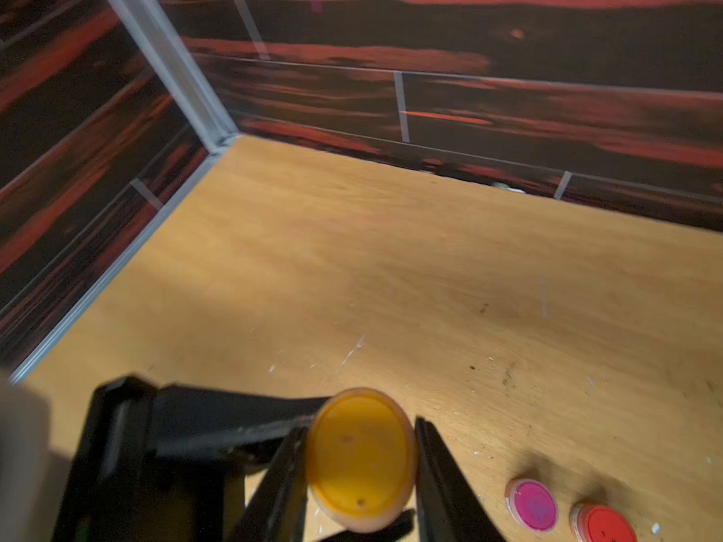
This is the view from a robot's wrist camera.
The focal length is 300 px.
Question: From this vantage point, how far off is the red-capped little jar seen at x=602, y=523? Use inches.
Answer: I'd estimate 9.3 inches.

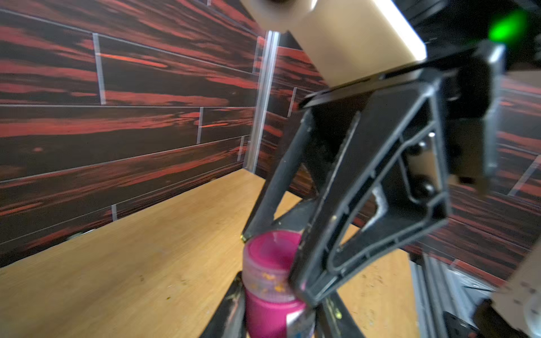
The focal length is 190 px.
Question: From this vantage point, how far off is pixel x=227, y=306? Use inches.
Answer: I'd estimate 2.6 inches.

